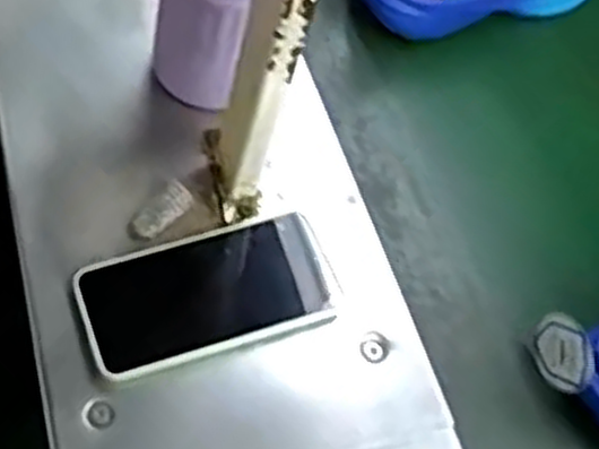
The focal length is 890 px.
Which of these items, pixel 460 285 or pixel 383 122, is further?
pixel 383 122

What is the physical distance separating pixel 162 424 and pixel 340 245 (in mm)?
170

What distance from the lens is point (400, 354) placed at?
22.81 inches

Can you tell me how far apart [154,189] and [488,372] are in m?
0.250

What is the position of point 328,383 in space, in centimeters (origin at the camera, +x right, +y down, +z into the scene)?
(1.6, 9.7, 56.6)

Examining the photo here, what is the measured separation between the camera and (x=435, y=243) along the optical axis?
651 millimetres

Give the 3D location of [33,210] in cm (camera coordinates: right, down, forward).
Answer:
(-18.4, -0.9, 60.0)

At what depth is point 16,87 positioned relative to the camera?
636mm

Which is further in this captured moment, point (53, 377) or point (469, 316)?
point (469, 316)

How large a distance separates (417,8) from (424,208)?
0.575 feet

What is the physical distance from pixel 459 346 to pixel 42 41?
0.373 m

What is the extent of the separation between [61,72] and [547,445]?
1.373ft

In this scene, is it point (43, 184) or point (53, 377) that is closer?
point (53, 377)

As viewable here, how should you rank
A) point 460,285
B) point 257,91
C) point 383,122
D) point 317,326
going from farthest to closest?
point 383,122
point 460,285
point 317,326
point 257,91

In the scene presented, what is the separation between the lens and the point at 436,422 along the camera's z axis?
56.4cm

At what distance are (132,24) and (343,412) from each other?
0.336 metres

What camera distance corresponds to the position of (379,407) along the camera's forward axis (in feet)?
1.851

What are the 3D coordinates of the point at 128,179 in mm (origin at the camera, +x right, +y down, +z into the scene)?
(-119, -31, 613)

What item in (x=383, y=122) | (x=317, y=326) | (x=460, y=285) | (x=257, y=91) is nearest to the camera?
(x=257, y=91)

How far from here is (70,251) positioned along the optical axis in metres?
0.567

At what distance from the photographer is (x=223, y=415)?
54.4 centimetres

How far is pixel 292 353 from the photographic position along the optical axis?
0.569 meters

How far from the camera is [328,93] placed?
71.8cm
